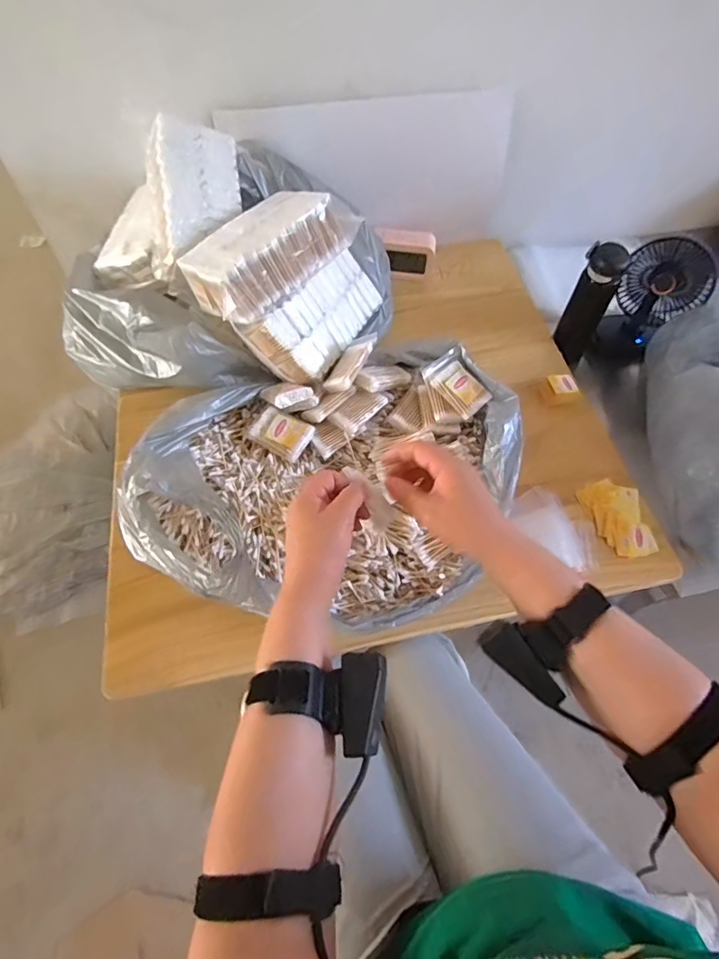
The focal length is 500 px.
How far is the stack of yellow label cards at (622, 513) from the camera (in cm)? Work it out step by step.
Edges: (602, 479), (631, 558)
Physical size ≈ 12.0 cm
Apparent size = sqrt((631 - 602)^2 + (558 - 479)^2) = 84 px
Distance from the camera = focal length * physical size / apparent size = 500 * 12.0 / 84 = 71.4 cm
